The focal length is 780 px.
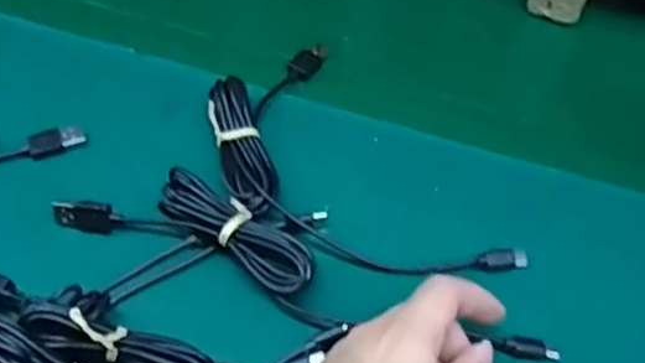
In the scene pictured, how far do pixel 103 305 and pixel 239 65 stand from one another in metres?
0.264

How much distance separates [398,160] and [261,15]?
0.629 ft

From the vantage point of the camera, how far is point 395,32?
21.40 inches

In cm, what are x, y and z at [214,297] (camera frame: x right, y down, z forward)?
(-5.3, 5.8, 38.1)

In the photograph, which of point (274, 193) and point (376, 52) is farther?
point (376, 52)

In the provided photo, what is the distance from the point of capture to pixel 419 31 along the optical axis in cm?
53.9

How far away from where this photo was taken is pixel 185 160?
1.591 ft

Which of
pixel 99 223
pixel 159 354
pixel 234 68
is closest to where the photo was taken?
pixel 159 354

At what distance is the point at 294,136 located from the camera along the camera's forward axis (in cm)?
44.6

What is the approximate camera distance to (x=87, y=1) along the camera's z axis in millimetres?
613

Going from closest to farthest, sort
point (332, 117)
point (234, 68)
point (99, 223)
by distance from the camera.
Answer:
point (99, 223)
point (332, 117)
point (234, 68)

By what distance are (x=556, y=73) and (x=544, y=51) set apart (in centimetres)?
1.8

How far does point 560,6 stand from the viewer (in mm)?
509

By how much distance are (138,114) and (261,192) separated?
12.5 cm

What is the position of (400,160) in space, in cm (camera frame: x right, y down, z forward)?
(4.4, -1.1, 44.0)

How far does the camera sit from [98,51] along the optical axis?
489mm

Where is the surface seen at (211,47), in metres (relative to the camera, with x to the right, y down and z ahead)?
(-0.083, -0.099, 0.587)

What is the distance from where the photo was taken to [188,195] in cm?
39.1

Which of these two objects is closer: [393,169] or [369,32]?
[393,169]

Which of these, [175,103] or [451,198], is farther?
[175,103]

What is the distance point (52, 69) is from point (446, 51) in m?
0.258

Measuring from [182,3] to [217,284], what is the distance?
0.282m

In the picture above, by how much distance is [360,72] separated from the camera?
0.537 meters
